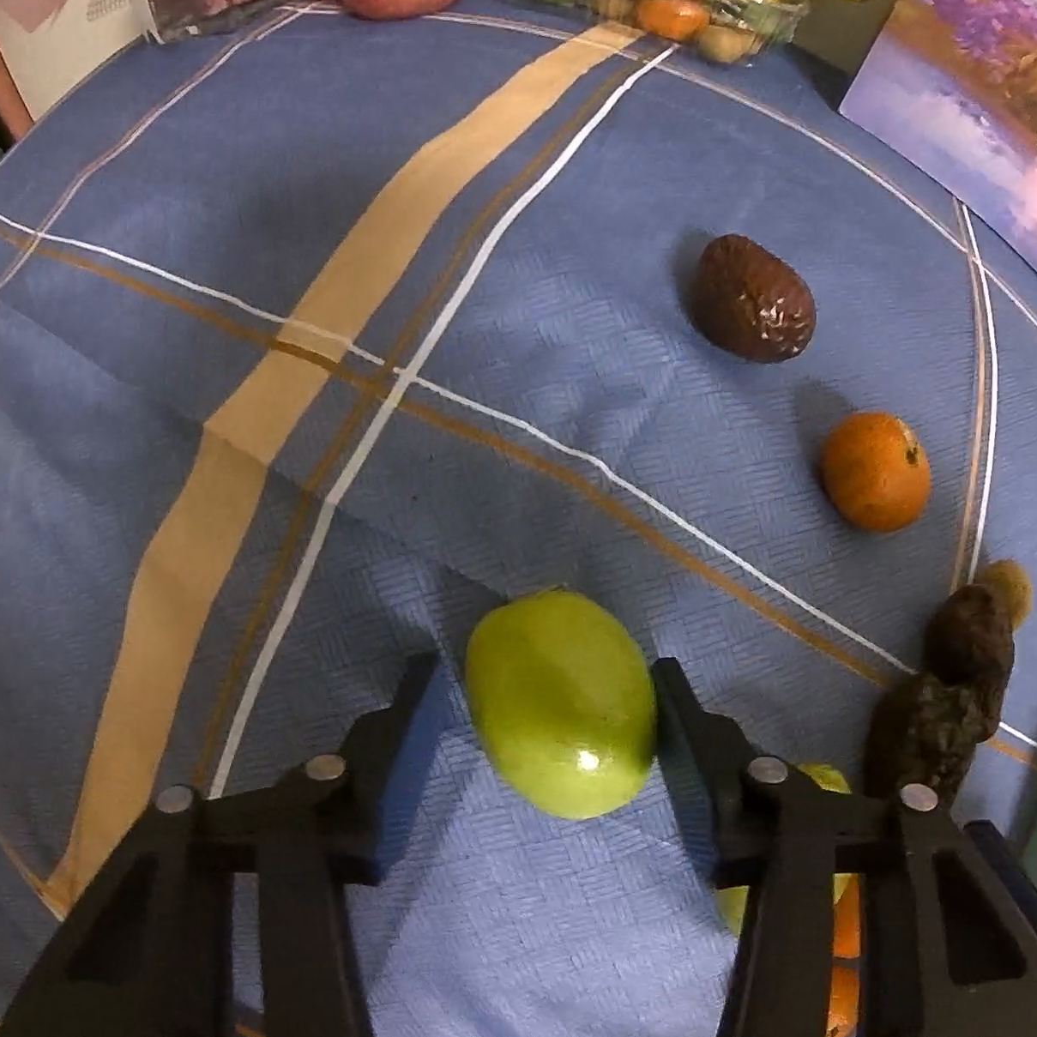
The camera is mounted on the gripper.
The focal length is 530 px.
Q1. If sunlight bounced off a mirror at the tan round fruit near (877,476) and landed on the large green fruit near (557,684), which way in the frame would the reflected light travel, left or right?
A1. Left.

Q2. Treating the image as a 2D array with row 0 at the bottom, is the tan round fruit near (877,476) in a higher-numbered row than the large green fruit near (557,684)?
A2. Yes.

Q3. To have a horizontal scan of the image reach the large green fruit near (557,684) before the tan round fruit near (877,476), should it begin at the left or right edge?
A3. Left.

